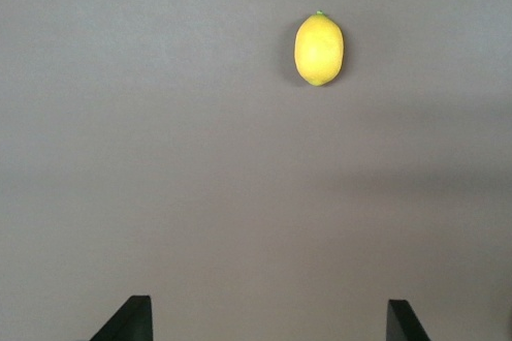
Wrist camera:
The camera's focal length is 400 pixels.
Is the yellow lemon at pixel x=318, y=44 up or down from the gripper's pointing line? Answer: Move the gripper up.
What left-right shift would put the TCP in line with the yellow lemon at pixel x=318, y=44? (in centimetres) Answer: Around 3.8 centimetres right.
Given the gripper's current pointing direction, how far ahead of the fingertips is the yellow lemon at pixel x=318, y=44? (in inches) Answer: Approximately 13.6 inches.
